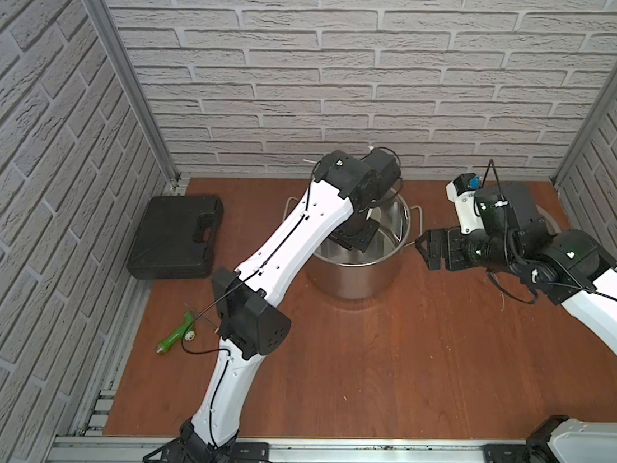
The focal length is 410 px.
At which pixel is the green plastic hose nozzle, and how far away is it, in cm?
(179, 332), 89.6 cm
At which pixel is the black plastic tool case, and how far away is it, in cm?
(177, 235), 102.0 cm
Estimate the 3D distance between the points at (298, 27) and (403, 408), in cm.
85.2
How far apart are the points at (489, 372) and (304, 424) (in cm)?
40.2
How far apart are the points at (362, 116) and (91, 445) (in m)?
0.95
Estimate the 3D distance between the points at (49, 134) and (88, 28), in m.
0.28
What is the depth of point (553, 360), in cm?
88.3
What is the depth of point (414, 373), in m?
0.87
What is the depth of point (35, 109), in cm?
71.1
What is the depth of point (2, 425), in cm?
65.6
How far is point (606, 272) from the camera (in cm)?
46.4
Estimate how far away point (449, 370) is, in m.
0.87
